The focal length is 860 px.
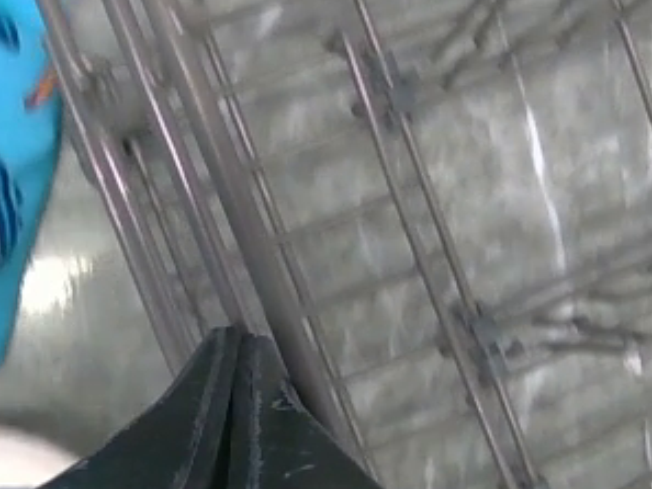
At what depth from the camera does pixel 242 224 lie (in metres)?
0.136

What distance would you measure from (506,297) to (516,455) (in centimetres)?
7.1

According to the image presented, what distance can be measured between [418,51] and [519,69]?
0.163 feet

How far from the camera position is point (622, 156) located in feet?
1.354

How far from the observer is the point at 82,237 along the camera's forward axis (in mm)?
349

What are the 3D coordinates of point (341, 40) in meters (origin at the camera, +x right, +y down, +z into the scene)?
(0.006, -0.090, 0.380)

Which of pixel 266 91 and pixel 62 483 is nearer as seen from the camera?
pixel 62 483

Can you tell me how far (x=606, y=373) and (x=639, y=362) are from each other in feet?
0.059

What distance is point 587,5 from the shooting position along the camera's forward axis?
412mm

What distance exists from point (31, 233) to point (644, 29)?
0.298m

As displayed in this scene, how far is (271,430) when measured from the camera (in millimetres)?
98

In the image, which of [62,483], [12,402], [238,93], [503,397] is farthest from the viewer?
[503,397]

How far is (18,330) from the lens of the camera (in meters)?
0.340

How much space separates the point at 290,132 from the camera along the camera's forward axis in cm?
37.3

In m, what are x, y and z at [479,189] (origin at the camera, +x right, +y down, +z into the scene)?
(0.069, -0.025, 0.394)

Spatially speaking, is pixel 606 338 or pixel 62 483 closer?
pixel 62 483

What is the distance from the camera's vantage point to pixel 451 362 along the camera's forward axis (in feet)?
1.266

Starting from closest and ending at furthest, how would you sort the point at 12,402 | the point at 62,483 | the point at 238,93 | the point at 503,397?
the point at 62,483 < the point at 12,402 < the point at 238,93 < the point at 503,397

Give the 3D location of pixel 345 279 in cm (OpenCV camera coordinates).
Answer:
(0.8, 1.5, 37.6)

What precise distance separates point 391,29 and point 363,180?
0.069m

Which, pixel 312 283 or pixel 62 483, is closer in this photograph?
pixel 62 483

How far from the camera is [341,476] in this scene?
0.086 m

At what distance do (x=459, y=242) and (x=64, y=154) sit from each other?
17.6 centimetres
